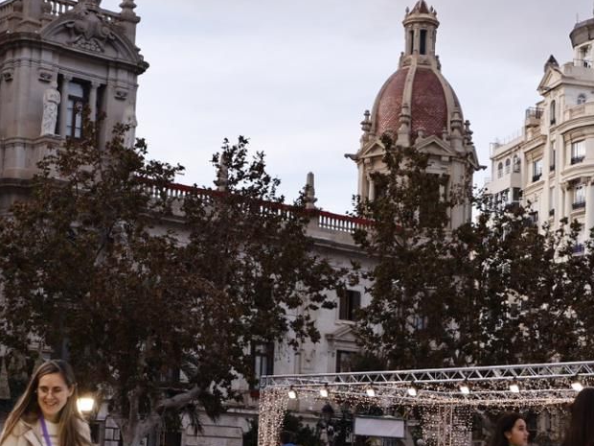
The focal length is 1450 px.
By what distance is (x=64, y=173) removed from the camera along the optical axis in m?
37.2

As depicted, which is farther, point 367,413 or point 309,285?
point 367,413

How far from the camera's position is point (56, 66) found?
4809 cm

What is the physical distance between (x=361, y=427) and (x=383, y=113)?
4140cm

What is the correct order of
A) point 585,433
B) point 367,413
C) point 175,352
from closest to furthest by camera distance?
point 585,433 → point 175,352 → point 367,413

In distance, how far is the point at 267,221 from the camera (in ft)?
127

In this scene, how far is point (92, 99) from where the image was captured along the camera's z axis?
4911 cm

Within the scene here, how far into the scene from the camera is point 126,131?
48833 mm

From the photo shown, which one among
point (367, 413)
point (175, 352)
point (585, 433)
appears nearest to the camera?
point (585, 433)

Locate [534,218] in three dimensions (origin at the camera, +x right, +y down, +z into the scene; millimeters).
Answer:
(7616, -154, 46305)

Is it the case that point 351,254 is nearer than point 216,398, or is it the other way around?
point 216,398

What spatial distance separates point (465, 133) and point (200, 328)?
3926cm

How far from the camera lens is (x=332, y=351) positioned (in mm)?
53699

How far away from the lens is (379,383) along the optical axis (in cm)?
3470

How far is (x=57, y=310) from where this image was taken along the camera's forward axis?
35585 mm

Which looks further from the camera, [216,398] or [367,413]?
[367,413]

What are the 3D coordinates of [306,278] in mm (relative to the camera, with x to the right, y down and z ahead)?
(251, 1500, 39100)

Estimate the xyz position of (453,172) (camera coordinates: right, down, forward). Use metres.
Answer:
(7.62, -2.47, 70.31)

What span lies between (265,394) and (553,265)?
1139 cm

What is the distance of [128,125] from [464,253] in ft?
44.1

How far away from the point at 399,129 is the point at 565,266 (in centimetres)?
3354

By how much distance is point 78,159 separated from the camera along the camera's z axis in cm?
3765

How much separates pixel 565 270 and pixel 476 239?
9.41 ft
